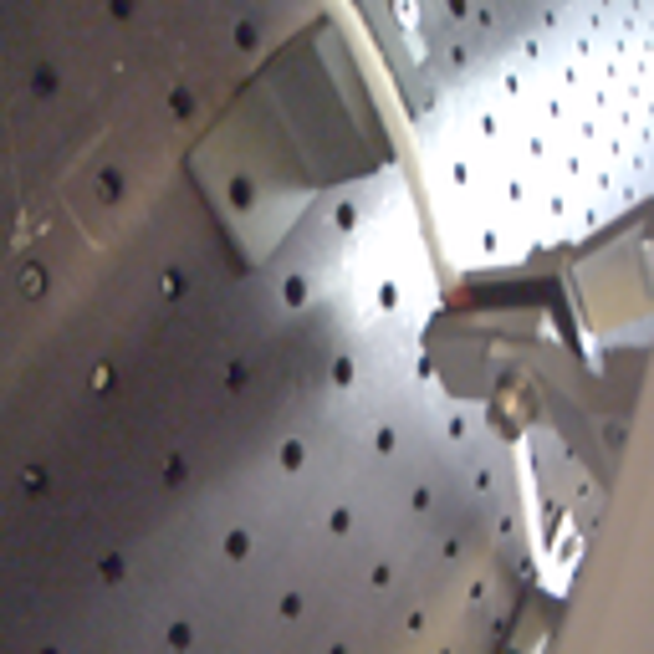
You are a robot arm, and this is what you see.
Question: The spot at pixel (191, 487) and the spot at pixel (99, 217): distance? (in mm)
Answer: 55mm

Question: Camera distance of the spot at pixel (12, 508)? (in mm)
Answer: 104mm

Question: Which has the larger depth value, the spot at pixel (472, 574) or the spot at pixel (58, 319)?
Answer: the spot at pixel (472, 574)

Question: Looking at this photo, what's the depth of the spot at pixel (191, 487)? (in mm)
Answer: 130mm

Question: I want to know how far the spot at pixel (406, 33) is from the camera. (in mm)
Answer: 162mm

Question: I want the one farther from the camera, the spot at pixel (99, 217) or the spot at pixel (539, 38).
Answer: the spot at pixel (539, 38)

